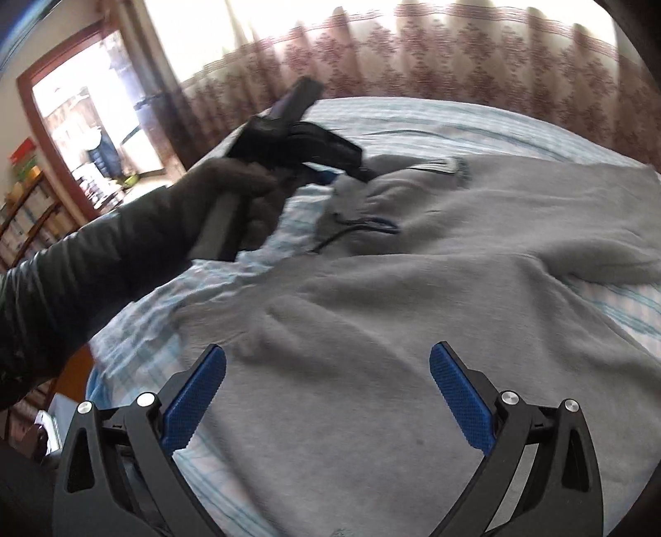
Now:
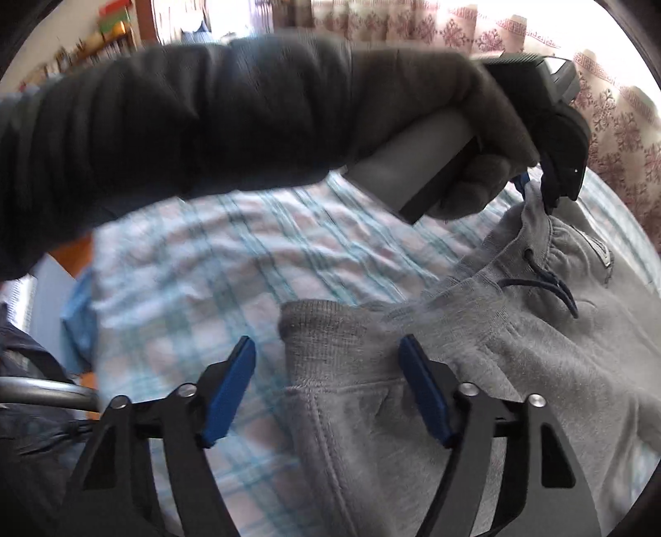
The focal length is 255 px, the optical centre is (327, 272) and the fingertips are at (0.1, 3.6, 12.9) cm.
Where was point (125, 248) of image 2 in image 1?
[109, 336]
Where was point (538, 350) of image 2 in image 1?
[347, 275]
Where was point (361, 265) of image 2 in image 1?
[233, 283]
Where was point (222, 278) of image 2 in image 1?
[160, 324]
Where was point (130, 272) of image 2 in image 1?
[116, 346]
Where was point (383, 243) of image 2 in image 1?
[247, 264]
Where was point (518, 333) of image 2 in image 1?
[327, 274]
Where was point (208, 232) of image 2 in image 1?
[151, 305]
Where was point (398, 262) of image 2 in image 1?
[256, 271]
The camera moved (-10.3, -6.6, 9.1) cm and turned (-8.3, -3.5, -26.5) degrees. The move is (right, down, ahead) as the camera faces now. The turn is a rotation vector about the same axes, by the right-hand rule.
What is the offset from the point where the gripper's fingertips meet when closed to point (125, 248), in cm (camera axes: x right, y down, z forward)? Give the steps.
Match in image 1: (109, 336)
Lens distortion: too large to triangulate
Estimated depth ~ 17.2 cm
Right of the camera ~ -17.9 cm
Down from the camera ~ -2.1 cm
From the fingertips = (right, down, depth) - fingertips = (-17.9, -2.1, 17.2) - (0.1, 3.6, 12.9) = (-18.0, -5.7, 4.3) cm
Between the fingers? no
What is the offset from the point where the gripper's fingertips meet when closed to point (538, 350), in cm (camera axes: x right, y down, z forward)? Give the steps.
Match in image 1: (347, 275)
Lens distortion: too large to triangulate
Estimated depth ~ 11.2 cm
Right of the camera ~ 13.1 cm
Down from the camera ~ 4.8 cm
From the fingertips = (right, down, depth) - fingertips = (13.1, 4.8, 11.2) - (0.1, 3.6, 12.9) = (13.0, 1.2, -1.7) cm
Between the fingers? no
